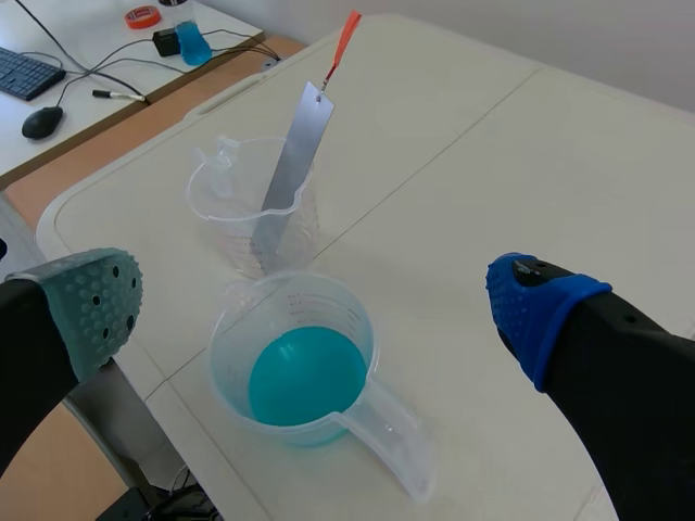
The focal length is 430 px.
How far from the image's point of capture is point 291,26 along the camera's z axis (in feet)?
3.291

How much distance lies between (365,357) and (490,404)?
98 mm

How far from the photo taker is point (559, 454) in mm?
268

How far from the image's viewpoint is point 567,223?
0.372 m

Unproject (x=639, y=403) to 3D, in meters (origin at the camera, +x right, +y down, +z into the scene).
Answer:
(0.048, 0.024, 0.070)

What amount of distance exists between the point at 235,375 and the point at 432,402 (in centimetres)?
13.6

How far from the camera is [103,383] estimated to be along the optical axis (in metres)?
1.313

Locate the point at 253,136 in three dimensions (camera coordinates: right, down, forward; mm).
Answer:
(-113, -138, 481)

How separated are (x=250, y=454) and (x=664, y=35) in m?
0.645

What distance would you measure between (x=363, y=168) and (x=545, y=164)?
18.0 centimetres

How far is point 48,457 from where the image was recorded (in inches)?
19.63

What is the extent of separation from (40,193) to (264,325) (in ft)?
2.474

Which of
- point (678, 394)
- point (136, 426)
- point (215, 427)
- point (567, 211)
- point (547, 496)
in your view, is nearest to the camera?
point (678, 394)

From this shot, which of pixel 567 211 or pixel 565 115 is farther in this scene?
pixel 565 115

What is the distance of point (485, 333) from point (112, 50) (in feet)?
3.897

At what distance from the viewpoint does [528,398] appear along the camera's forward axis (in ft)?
0.952

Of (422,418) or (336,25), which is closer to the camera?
(422,418)

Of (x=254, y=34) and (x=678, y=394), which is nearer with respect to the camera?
(x=678, y=394)

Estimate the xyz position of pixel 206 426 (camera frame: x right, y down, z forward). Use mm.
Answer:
(-103, 119, 297)

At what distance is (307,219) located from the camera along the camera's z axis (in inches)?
12.91

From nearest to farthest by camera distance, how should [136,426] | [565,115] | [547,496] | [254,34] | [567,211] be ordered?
1. [547,496]
2. [567,211]
3. [565,115]
4. [254,34]
5. [136,426]

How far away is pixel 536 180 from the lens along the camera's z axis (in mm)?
404

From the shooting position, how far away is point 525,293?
0.096 m
